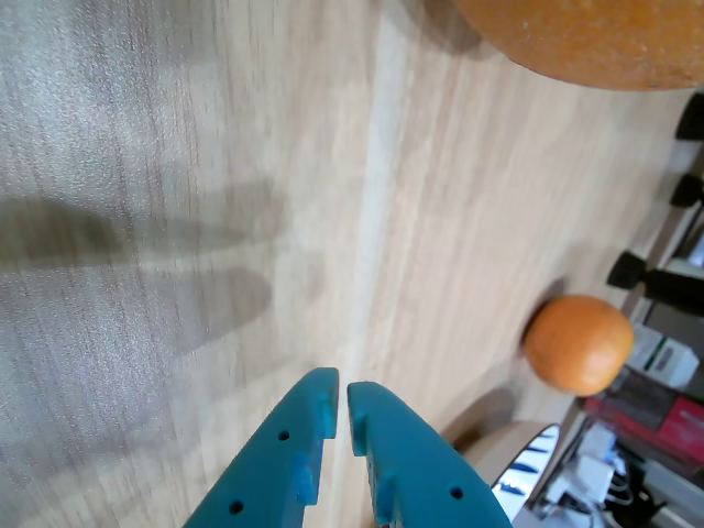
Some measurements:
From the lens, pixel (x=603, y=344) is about 0.29 m away.
